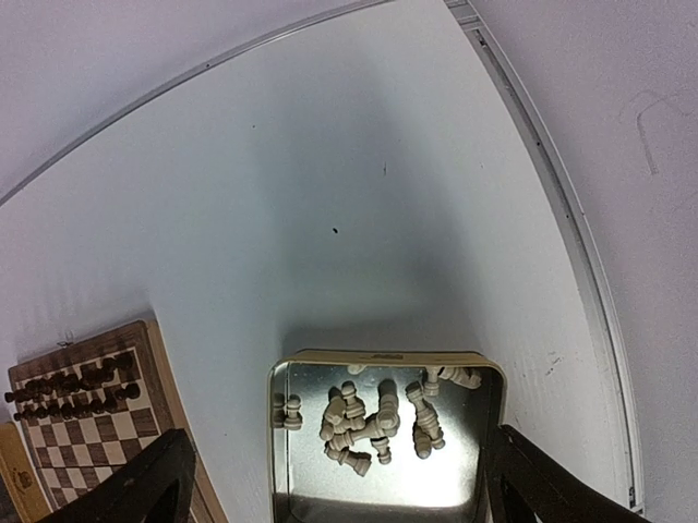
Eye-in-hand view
**Question:** If I wanted my jaws lined up with the board at [76, 452], how far would I slide sideways? A rough figure will do.
**Answer:** left by 0.31 meters

**Question:** What horizontal-and-vertical displacement aligns the gripper with the metal tin at [437, 489]? A rough figure will do.
**Answer:** right by 0.09 meters / down by 0.23 meters

**Question:** Checking alignment with the cream-white pawn at [295, 420]: does the arm go left or right?
**Answer:** left

**Question:** What's the camera depth reading for the cream-white pawn at [295, 420]? A rough figure will do.
**Answer:** 0.31 meters

**Question:** With 0.3 meters more along my pointing direction, would I still be short of the board at [76, 452]? True or false?
**Answer:** false

**Question:** How far back from the lens is the metal tin at [437, 489]? A rough figure will do.
**Answer:** 0.30 meters

